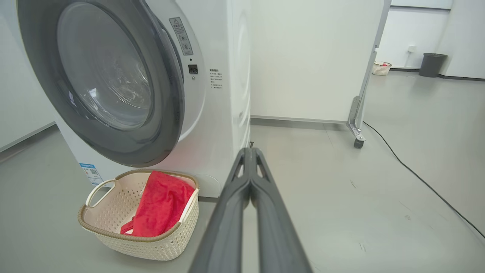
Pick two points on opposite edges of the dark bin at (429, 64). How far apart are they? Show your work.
True size: about 22.9 cm
Edges: (422, 62), (441, 67)
Size in pixels = sqrt((441 - 422)^2 + (67 - 62)^2) = 20 px
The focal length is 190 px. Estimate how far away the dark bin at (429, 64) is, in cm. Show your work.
Depth = focal length * true size / size in pixels = 190 * 22.9 / 20 = 217.6 cm
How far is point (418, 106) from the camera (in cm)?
145.1
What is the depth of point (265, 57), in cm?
93.1
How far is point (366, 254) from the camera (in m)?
0.51
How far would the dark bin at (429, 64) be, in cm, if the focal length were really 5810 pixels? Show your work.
Depth = focal length * true size / size in pixels = 5810 * 22.9 / 20 = 6652.4 cm
